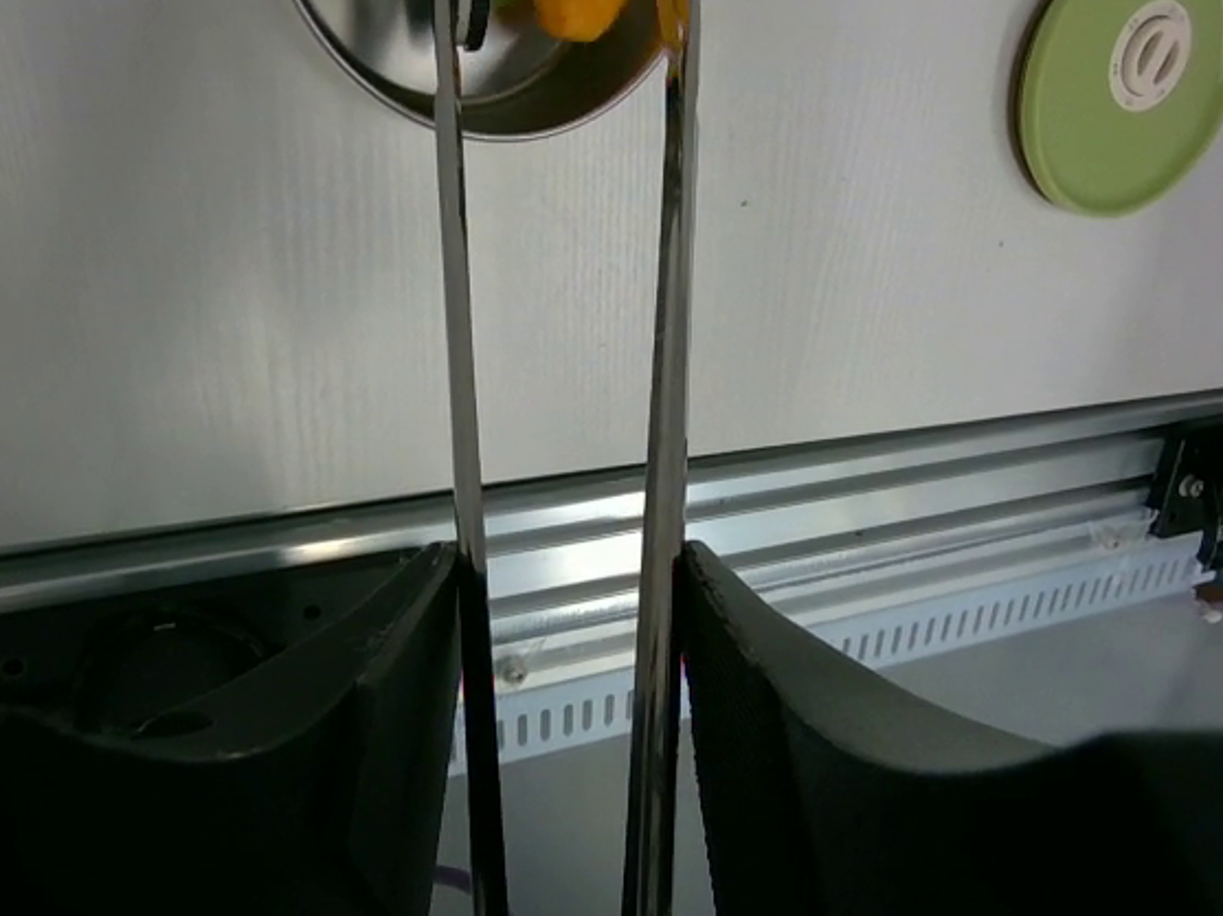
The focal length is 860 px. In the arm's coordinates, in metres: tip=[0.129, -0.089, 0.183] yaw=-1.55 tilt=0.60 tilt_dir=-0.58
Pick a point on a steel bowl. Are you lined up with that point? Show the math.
Steel bowl: at (506, 106)
Spot straight below the gripper: (392, 327)
Error right in the picture: about 0.038 m
Error up in the picture: about 0.072 m
Picture right, in the arm's axes = (cos(yaw), sin(yaw)) = (cos(-1.55), sin(-1.55)) = (0.021, -1.000)
Picture up, in the arm's axes = (-sin(yaw), cos(yaw)) = (1.000, 0.021)
Move = error right * picture right + error up * picture up = 0.038 * (0.021, -1.000) + 0.072 * (1.000, 0.021) = (0.073, -0.036) m
New position = tip + move = (0.129, -0.089) + (0.073, -0.036) = (0.202, -0.125) m
Distance to move = sqrt(0.073^2 + (-0.036)^2) = 0.081 m
Lined up (within 0.02 m)? 0.081 >= 0.02, so no
